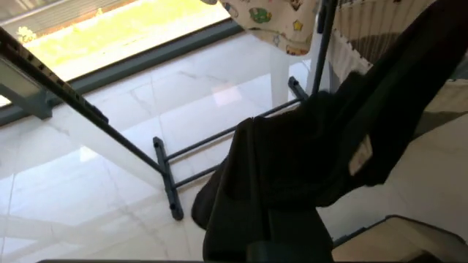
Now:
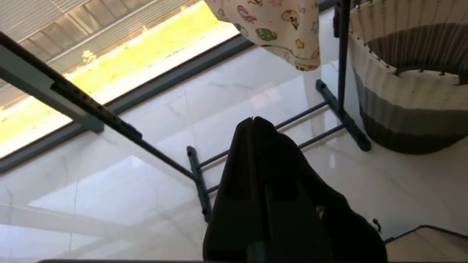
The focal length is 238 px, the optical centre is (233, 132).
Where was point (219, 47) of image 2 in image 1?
[190, 36]
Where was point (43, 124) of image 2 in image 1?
out of view
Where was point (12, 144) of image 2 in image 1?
out of view
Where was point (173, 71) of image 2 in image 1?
[138, 56]
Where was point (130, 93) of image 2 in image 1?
[86, 77]
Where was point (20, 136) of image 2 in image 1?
out of view
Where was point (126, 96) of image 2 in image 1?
[80, 79]
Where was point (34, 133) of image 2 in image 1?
out of view
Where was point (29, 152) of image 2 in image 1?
out of view
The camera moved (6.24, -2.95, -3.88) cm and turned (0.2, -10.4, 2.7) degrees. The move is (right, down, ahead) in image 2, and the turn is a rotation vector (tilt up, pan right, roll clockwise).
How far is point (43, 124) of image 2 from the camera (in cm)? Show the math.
Match in image 1: out of view, so can't triangulate
Estimated depth ≈ 153.6 cm
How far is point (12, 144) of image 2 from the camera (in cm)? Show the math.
Match in image 1: out of view, so can't triangulate
Estimated depth ≈ 156.7 cm
